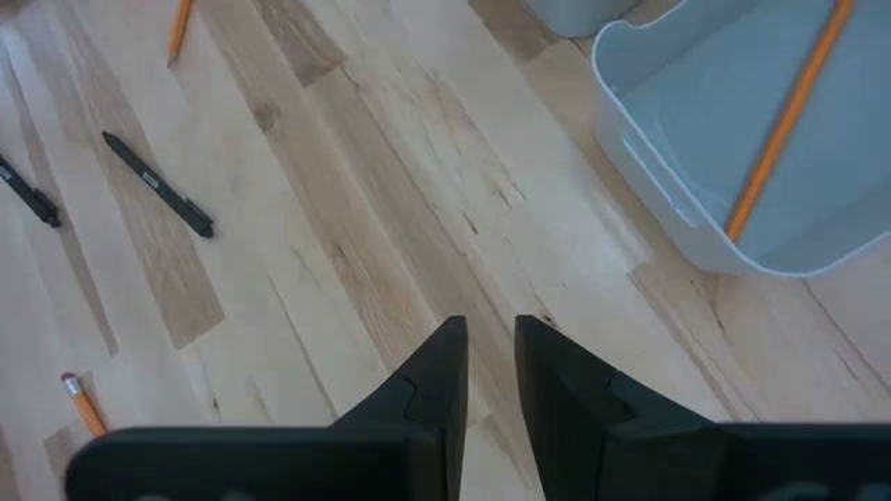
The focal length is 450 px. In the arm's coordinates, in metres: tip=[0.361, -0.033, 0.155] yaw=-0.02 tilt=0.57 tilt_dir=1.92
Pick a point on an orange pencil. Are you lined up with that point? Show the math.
Orange pencil: at (741, 215)
Where the gripper would land: (527, 331)
Gap right in the image: about 0.120 m
Gap up in the image: about 0.063 m
Image right, in the arm's axes = (cos(yaw), sin(yaw)) = (cos(-0.02), sin(-0.02)) = (1.000, -0.020)
Image up, in the arm's axes = (-sin(yaw), cos(yaw)) = (0.020, 1.000)
Move = gap right * image right + gap up * image up = 0.120 * (1.000, -0.020) + 0.063 * (0.020, 1.000) = (0.121, 0.061) m
Target = tip + move = (0.361, -0.033) + (0.121, 0.061) = (0.482, 0.028) m
Length of the move = sqrt(0.121^2 + 0.061^2) = 0.136 m
Lined up (within 0.02 m)? 0.136 >= 0.02, so no
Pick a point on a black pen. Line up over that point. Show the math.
Black pen: at (184, 208)
Where the gripper would land: (527, 331)
Gap right in the image: about -0.248 m
Gap up in the image: about 0.091 m
Image right, in the arm's axes = (cos(yaw), sin(yaw)) = (cos(-0.02), sin(-0.02)) = (1.000, -0.020)
Image up, in the arm's axes = (-sin(yaw), cos(yaw)) = (0.020, 1.000)
Move = gap right * image right + gap up * image up = -0.248 * (1.000, -0.020) + 0.091 * (0.020, 1.000) = (-0.246, 0.096) m
Target = tip + move = (0.361, -0.033) + (-0.246, 0.096) = (0.115, 0.063) m
Length of the move = sqrt((-0.246)^2 + 0.096^2) = 0.264 m
Lined up before the move (within 0.02 m)? 0.264 >= 0.02, so no
